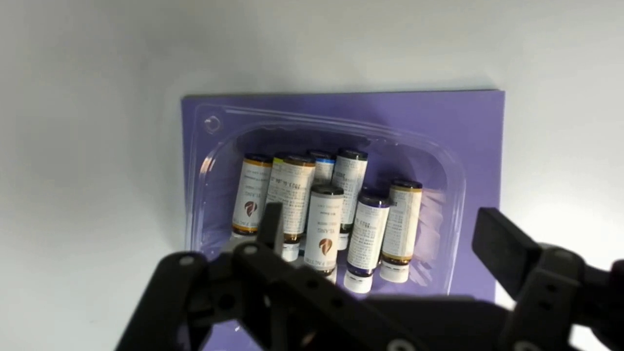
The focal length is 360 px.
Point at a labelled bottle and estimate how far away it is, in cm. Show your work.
Pixel: (323, 228)
Edges: (307, 228), (339, 232)
Span in pixels = √((339 − 307)² + (232 − 228)²) = 32 px
Real span ≈ 2.4 cm
Distance = focal length × real span / span in pixels = 360 × 2.4 / 32 = 27.0 cm
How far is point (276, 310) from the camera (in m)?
0.096
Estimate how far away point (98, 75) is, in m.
0.307
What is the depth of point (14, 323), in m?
0.346
